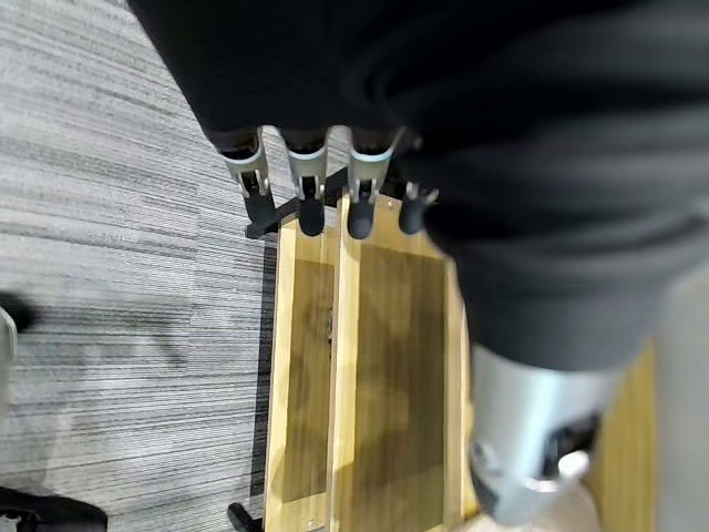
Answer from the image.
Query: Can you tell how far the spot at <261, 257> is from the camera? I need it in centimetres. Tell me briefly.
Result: Close to 70.0 cm.
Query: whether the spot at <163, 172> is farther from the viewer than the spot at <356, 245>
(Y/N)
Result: Y
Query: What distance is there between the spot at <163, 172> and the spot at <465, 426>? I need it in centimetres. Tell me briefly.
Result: approx 61.9 cm
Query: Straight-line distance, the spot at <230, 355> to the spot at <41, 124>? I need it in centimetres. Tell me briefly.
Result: It's about 46.2 cm.
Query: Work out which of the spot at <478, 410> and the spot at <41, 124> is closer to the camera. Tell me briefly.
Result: Looks like the spot at <478, 410>.
